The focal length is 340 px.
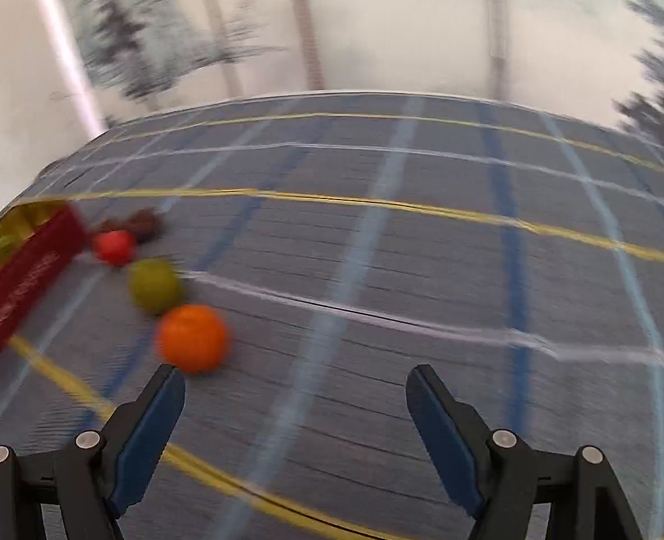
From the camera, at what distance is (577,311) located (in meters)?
0.167

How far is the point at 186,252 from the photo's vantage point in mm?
248

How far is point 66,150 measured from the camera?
140.0 centimetres

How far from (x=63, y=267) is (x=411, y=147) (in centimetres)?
37.3

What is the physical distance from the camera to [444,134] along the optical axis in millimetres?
359

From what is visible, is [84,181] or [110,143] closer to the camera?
[84,181]

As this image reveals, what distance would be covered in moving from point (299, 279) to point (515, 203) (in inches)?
7.29

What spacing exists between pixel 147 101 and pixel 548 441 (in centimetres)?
175.5

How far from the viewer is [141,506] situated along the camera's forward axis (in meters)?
0.112

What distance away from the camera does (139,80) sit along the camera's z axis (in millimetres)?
1229

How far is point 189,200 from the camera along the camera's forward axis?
0.310 meters

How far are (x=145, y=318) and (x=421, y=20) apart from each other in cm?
84.6

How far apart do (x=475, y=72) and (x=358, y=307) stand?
787 millimetres

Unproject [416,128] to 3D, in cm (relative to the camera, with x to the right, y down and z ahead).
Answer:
(10.3, -16.6, 37.7)

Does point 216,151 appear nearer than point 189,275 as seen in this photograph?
No

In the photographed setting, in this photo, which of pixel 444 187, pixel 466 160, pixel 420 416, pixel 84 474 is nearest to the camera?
pixel 84 474

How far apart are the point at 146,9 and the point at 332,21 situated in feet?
2.939

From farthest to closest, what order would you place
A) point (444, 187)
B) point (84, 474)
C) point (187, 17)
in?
point (187, 17)
point (444, 187)
point (84, 474)

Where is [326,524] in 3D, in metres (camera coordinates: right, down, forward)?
(0.001, 0.100, 0.109)

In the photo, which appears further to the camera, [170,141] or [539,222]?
[170,141]

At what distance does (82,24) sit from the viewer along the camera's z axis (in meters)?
1.027

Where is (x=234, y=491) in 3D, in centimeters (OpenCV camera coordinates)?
(-3.9, 9.5, 12.1)

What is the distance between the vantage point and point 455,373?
15.4 centimetres
